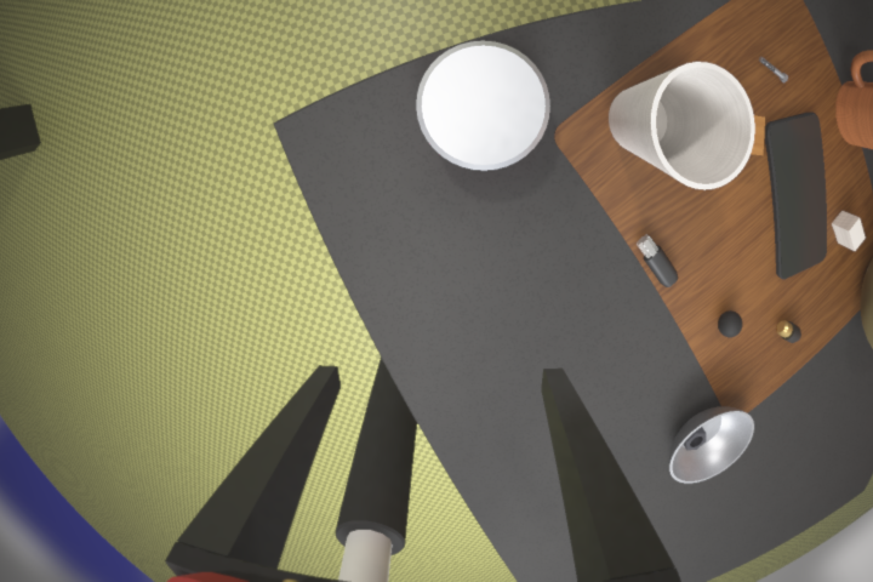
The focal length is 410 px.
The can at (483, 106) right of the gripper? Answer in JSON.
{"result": true}

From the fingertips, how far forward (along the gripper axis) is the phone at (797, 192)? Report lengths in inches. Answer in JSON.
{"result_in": 7.4}

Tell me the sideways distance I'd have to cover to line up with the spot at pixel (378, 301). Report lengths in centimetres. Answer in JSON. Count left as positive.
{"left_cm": 6.4}

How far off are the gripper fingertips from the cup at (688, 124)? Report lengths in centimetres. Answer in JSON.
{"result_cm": 24.6}

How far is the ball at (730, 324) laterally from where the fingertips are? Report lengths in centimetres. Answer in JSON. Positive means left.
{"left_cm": -24.7}

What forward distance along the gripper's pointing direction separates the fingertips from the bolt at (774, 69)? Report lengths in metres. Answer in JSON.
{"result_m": 0.186}

